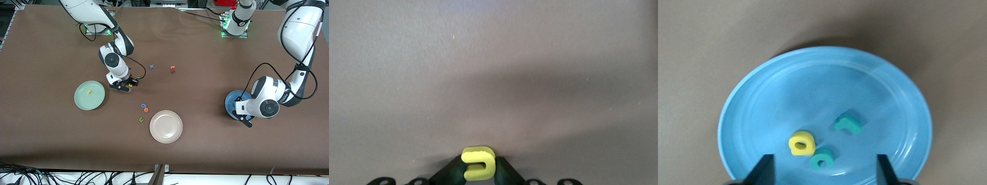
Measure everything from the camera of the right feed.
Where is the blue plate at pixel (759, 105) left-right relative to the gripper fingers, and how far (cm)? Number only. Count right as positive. -6.3
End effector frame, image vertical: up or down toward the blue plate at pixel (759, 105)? up
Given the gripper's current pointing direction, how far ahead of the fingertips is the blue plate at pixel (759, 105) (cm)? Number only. 3.9
